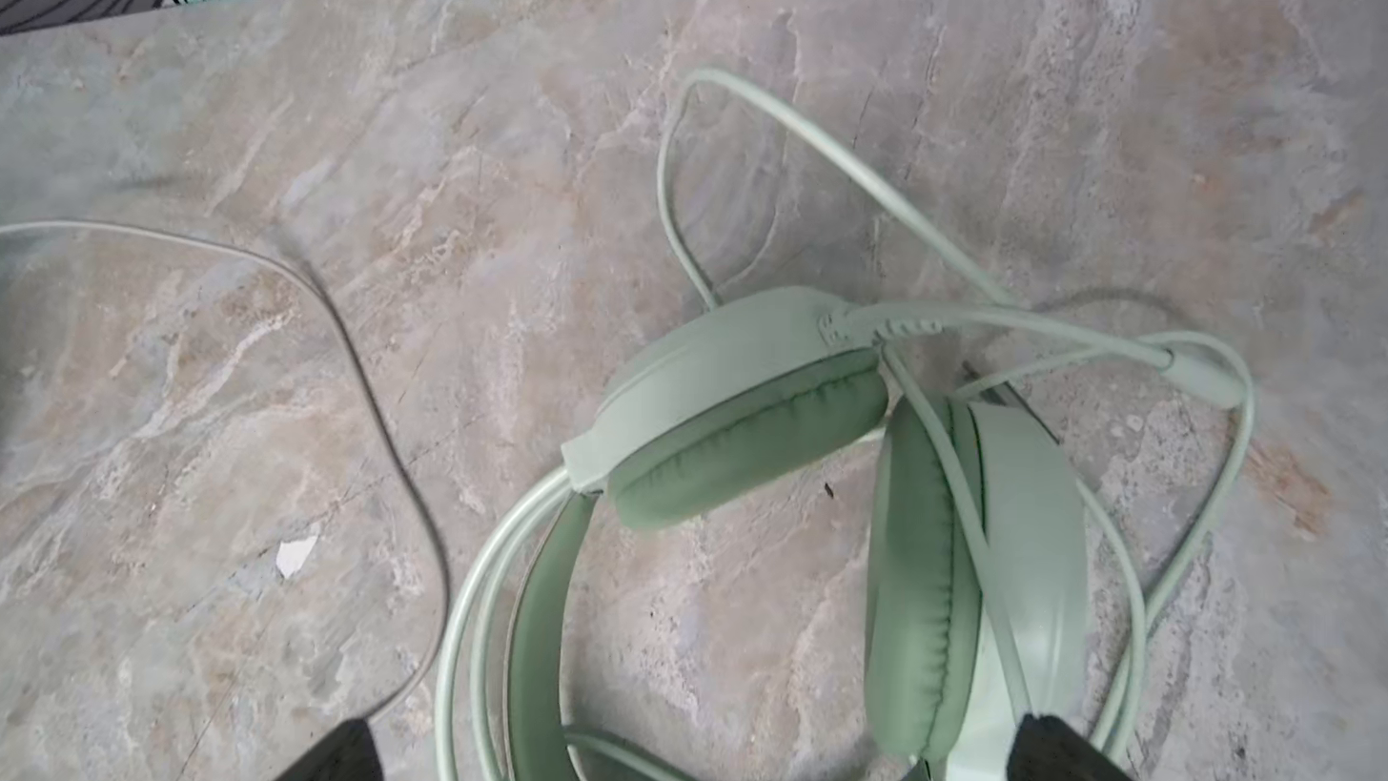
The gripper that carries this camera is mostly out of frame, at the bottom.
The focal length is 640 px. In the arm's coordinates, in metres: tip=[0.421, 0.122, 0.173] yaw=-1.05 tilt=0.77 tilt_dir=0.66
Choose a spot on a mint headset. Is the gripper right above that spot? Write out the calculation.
Mint headset: pixel (754, 388)
Going straight down, the gripper lands at: (745, 653)
Gap right in the image ≈ 0.010 m
Gap up in the image ≈ 0.073 m
Image right, in the arm's axes = (cos(yaw), sin(yaw)) = (cos(-1.05), sin(-1.05)) = (0.498, -0.867)
Image up, in the arm's axes = (-sin(yaw), cos(yaw)) = (0.867, 0.498)
Move = gap right × image right + gap up × image up = 0.010 × (0.498, -0.867) + 0.073 × (0.867, 0.498) = (0.068, 0.028) m
New position = tip + move = (0.421, 0.122) + (0.068, 0.028) = (0.489, 0.150) m
Distance to move = √(0.068² + 0.028²) = 0.074 m
Lined up (within 0.02 m)? 0.074 ≥ 0.02, so no
